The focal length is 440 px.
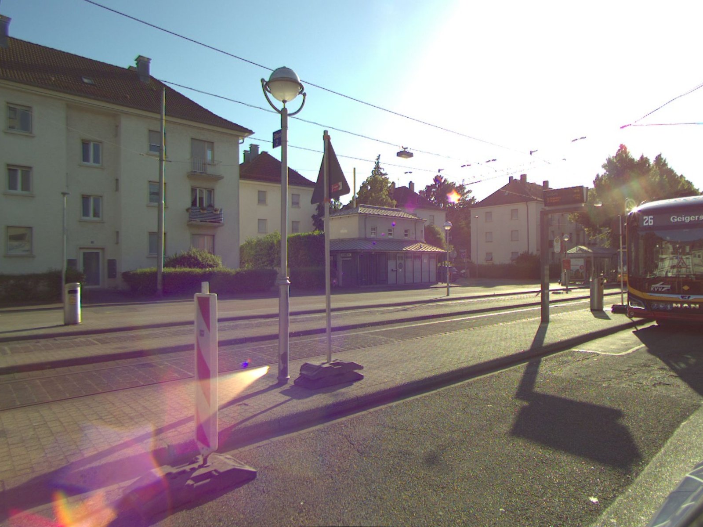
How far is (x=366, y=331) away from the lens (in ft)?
33.2

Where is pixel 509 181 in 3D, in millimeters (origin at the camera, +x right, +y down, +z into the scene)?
(23440, -11777, 64967)

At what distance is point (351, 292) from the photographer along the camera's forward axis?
976 inches

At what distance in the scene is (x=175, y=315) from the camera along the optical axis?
42.9 feet

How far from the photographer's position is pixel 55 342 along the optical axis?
355 inches

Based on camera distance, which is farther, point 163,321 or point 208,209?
point 208,209

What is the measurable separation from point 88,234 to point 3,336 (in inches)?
629

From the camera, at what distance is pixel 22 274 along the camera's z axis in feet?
59.0

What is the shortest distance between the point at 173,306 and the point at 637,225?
15.4 meters

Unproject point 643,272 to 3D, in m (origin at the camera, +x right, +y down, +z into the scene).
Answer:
(7.63, 0.21, 11.45)

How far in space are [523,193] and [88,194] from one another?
53.6 m

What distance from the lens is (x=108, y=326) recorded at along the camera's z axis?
35.5 feet

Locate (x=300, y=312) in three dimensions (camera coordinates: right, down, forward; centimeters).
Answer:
(-170, 159, 1463)

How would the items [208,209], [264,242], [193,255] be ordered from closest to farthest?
[193,255] → [208,209] → [264,242]

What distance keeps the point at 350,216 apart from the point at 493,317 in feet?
72.4

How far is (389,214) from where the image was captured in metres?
35.3

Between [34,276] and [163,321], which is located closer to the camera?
[163,321]

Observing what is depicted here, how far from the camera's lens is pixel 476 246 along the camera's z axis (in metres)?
65.3

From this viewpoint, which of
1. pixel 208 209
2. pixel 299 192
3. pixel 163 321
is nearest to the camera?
pixel 163 321

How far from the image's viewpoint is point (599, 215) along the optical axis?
47811mm

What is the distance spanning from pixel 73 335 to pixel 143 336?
174 centimetres

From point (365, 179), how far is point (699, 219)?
53.0 m

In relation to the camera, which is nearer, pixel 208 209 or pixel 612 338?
pixel 612 338
